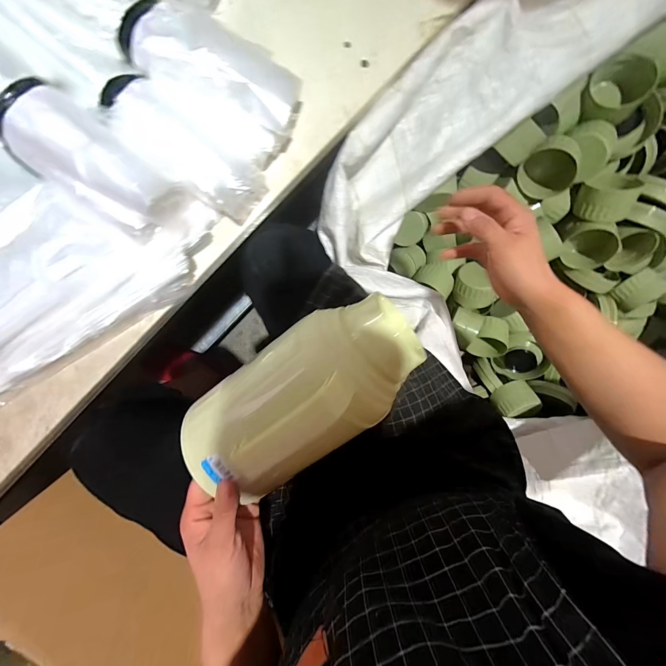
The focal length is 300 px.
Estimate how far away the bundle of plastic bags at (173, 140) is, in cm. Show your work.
Edge pixels: (104, 86), (254, 207)
Real size: about 21.5 cm
Size in the image = sqrt((254 - 104)^2 + (207 - 86)^2) = 193 px
Depth = focal length * real size / size in the image = 300 * 21.5 / 193 = 33.4 cm
